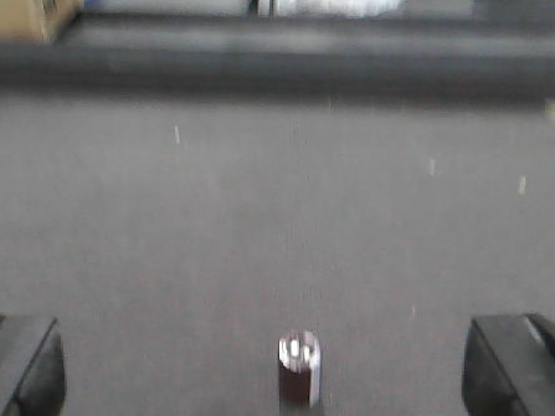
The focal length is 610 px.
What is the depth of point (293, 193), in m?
0.669
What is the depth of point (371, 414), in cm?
43.4
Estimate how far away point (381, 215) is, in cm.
63.6
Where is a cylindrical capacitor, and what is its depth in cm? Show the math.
Position in the image: (299, 347)
Opposite edges: (299, 330), (299, 404)
Size in pixels = 404 - 330 = 74 px
True size: about 5.0 cm
Distance from the camera = focal length * true size / size in pixels = 610 * 5.0 / 74 = 41.2 cm
